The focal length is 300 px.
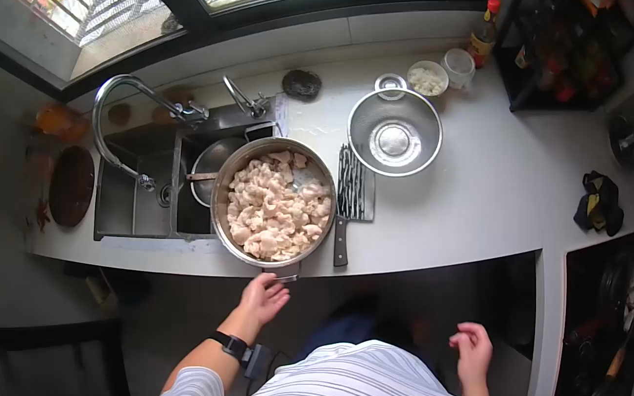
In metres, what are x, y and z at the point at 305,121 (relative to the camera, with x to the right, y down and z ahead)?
(-0.029, -0.205, 0.794)

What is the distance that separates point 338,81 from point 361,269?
504 mm

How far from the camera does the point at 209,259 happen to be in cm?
79.8

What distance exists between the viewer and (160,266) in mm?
826

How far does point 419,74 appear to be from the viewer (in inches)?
27.53

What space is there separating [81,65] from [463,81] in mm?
1353

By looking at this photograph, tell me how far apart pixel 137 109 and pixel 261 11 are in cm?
63.0

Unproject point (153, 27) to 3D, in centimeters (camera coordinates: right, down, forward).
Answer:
(-53.8, -55.1, 76.8)

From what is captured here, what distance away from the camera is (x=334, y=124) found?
2.556 ft

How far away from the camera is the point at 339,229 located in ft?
2.347

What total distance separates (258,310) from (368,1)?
732 mm

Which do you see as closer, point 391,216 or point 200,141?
point 391,216

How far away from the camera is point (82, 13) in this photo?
89.6cm

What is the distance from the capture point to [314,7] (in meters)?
0.621

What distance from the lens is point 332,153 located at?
2.491 ft

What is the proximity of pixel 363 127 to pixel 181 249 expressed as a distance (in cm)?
60.6

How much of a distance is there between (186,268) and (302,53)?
2.327 feet

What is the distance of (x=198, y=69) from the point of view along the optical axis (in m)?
0.780

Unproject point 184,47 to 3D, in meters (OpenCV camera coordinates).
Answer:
(-0.354, -0.397, 0.673)
